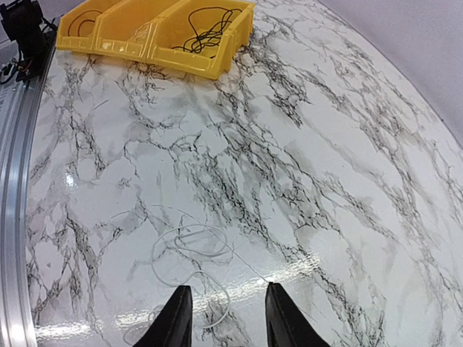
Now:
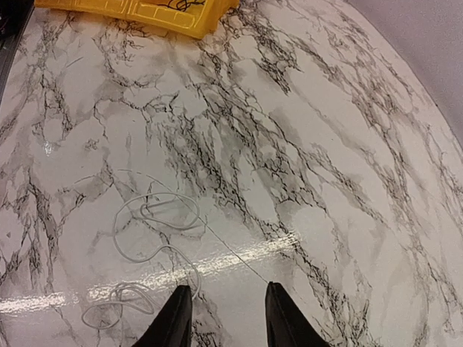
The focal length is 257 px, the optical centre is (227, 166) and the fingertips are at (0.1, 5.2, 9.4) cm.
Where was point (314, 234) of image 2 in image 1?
[330, 254]
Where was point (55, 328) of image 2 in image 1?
out of view
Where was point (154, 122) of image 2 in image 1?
[181, 160]
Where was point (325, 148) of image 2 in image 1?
[336, 175]
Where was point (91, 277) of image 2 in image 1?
[130, 301]
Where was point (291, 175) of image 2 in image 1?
[307, 203]
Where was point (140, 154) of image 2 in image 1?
[170, 191]
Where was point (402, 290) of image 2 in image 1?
[416, 300]
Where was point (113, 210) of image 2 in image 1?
[149, 242]
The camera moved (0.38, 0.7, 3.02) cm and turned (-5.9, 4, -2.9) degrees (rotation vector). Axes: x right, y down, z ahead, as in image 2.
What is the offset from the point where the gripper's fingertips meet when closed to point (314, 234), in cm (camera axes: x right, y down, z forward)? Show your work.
In image 1: (330, 254)
Lens distortion: too large to triangulate
Depth ~ 23.3 cm
Right of the camera ~ 8.5 cm
Down from the camera ~ 6.6 cm
Offset = (right, down, depth) - fingertips = (8.5, 6.6, 23.3) - (0.1, 5.2, 9.4) = (8.4, 1.4, 13.9) cm
Would closing now pinch that exact spot? no
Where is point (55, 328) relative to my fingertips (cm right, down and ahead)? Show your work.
In image 1: out of view, so can't triangulate
Depth ~ 16.2 cm
Right of the camera ~ -15.5 cm
Down from the camera ~ 14.6 cm
Offset = (right, down, depth) - fingertips = (-15.5, 14.6, 16.2) - (0.1, 5.2, 9.4) = (-15.6, 9.4, 6.8) cm
Would closing now pinch that exact spot? no
